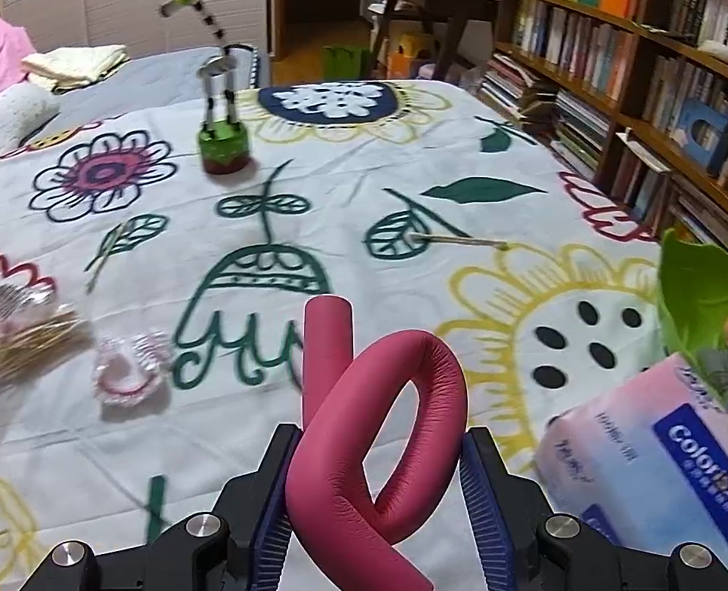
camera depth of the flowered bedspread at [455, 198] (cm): 35.1
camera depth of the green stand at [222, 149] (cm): 35.4
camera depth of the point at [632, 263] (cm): 31.3
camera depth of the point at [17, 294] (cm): 21.8
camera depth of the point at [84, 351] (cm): 22.9
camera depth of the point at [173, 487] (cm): 18.0
